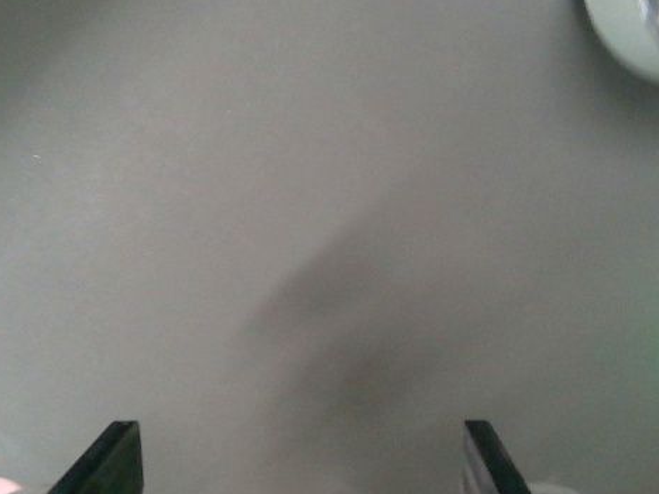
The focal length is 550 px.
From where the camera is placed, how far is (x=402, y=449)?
0.76m

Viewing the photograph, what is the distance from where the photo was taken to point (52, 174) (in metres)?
0.66

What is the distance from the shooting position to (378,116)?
599mm

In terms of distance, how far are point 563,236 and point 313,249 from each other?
0.955 feet

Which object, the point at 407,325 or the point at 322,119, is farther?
the point at 407,325

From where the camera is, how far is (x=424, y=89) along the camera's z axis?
1.918 ft

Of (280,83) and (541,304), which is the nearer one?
(280,83)

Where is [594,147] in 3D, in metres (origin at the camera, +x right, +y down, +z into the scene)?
(0.287, -0.108, 0.590)

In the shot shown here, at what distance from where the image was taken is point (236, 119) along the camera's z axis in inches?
24.18

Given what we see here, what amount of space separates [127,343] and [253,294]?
0.20m

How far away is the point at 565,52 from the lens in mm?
559

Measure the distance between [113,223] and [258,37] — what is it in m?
0.29

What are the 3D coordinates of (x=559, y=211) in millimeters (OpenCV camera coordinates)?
(261, -41, 618)

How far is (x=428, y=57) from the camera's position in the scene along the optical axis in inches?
22.54

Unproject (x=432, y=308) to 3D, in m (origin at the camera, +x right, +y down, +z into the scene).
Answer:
(0.127, 0.076, 0.676)

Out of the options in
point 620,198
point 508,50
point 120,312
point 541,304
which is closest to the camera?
point 508,50

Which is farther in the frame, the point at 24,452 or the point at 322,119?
the point at 24,452

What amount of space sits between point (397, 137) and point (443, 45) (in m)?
0.11

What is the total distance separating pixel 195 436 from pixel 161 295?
0.23 m

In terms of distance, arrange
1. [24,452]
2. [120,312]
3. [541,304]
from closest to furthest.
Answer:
1. [541,304]
2. [120,312]
3. [24,452]

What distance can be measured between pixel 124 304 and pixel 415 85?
456 millimetres

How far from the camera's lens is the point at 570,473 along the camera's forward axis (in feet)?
2.44

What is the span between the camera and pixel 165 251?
68.1 cm
